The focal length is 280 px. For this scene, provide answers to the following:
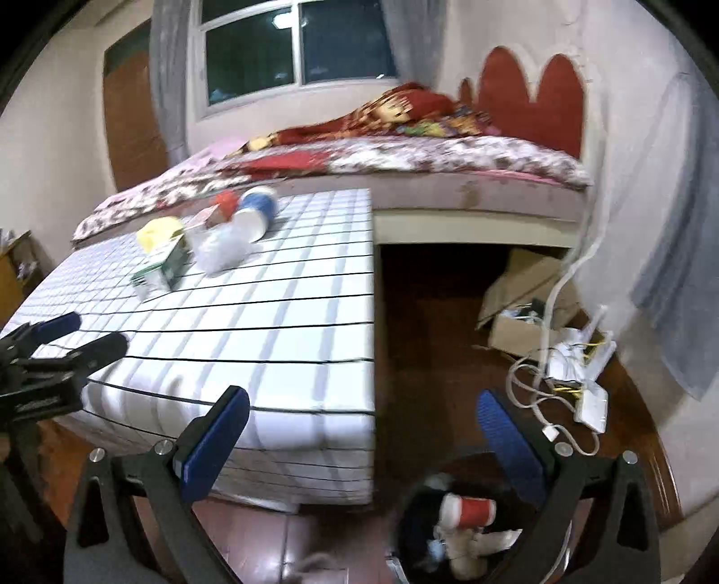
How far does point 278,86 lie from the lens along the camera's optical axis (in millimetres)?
1523

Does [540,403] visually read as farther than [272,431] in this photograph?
Yes

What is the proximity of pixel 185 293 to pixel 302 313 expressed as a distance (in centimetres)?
17.2

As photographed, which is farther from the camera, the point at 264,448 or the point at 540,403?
the point at 540,403

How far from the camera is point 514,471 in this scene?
6.9 centimetres

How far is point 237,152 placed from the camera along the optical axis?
1.215 meters

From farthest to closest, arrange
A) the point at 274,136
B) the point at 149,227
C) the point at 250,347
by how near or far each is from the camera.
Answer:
1. the point at 274,136
2. the point at 149,227
3. the point at 250,347

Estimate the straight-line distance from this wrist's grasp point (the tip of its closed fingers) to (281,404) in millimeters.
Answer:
65

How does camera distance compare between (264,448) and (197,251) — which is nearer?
(264,448)

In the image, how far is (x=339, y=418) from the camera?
15.5cm

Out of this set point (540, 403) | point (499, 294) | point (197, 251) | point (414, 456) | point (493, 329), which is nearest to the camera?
point (197, 251)

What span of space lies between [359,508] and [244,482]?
9.67 inches

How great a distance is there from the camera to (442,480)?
347 mm

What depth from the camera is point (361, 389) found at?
0.165 m

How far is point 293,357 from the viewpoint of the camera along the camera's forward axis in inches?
7.49

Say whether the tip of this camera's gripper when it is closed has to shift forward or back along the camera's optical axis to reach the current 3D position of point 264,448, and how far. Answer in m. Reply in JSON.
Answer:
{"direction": "forward", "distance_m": 0.037}

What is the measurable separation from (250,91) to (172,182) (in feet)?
5.373

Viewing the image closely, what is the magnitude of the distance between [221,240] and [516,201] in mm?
721

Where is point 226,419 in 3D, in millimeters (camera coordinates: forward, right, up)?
(84, -48, -39)

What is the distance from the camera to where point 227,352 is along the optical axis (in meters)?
0.198

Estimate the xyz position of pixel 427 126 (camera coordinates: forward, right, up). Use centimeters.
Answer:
(112.2, 32.2, 90.4)

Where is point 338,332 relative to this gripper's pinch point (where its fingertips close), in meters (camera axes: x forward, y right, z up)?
(0.079, -0.019, 0.019)

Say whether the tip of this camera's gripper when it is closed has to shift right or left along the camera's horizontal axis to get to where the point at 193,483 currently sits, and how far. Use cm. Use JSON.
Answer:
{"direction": "left", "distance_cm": 5.1}

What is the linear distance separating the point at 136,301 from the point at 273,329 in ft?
0.822

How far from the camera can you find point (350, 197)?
0.514 m

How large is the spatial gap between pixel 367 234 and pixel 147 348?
297 mm

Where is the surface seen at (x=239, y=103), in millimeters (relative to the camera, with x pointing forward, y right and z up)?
(1549, -959, 1606)
